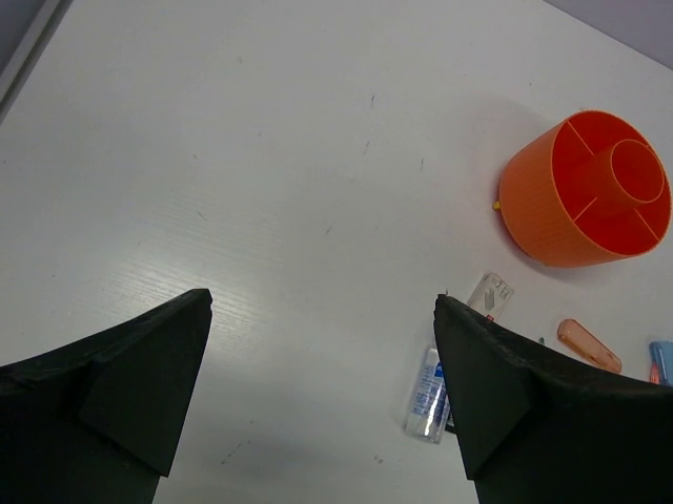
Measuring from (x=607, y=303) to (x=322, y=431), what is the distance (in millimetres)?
363

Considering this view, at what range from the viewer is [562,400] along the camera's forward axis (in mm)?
65

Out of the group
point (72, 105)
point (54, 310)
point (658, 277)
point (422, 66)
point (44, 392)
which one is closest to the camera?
point (44, 392)

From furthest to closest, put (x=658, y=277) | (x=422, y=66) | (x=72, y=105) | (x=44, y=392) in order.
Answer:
(x=658, y=277)
(x=422, y=66)
(x=72, y=105)
(x=44, y=392)

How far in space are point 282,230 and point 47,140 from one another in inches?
8.28

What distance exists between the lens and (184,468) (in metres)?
0.32

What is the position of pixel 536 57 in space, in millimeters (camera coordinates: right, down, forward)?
(260, -259, 531)

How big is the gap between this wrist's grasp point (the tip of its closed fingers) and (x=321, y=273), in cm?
23.7

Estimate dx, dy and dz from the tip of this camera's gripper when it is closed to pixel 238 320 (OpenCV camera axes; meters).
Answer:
(-0.079, 0.039, 0.207)

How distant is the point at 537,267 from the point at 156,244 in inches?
15.56

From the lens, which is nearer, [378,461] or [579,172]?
[378,461]

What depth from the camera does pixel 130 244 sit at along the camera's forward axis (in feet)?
1.13

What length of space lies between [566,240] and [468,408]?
13.20 inches

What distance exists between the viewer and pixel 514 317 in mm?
437

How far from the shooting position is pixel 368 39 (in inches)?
18.10

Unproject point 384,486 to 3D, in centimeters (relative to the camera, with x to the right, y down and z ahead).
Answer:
(4.2, 20.4, 36.2)

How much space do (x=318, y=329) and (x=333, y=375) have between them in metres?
0.04

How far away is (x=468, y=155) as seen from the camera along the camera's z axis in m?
0.47

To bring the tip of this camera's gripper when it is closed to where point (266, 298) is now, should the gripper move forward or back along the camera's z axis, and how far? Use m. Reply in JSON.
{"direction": "forward", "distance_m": 0.218}

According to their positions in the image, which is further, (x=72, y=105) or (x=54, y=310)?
(x=72, y=105)

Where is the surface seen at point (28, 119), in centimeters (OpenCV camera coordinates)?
(-25.8, -11.5, 34.3)

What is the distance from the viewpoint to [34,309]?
0.32 metres

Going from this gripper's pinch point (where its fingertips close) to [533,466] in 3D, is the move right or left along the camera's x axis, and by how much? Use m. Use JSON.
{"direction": "right", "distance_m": 0.042}

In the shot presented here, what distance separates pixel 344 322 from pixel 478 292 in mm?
143

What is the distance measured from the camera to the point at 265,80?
41.3cm

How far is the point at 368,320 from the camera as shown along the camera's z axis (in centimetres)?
39.0

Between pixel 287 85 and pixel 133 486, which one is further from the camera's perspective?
pixel 287 85
